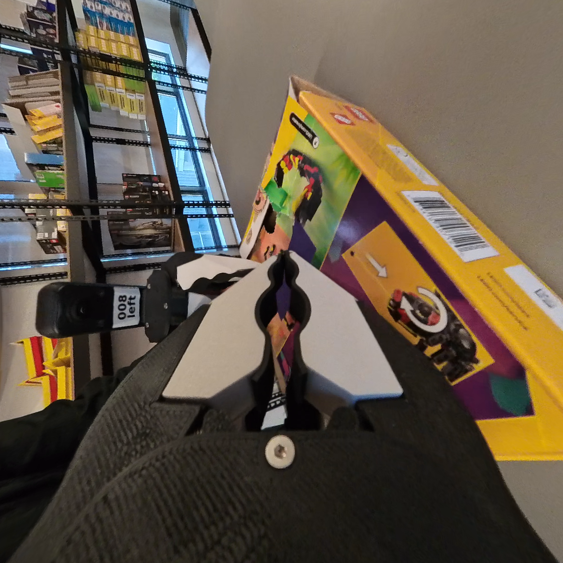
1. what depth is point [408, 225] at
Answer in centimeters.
8.1
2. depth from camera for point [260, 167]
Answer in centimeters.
25.9
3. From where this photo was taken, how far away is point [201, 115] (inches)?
110.9
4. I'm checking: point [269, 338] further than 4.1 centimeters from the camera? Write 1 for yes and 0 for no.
1
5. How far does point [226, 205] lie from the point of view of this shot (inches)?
68.4
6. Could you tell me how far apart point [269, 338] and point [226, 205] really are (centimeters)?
178.4
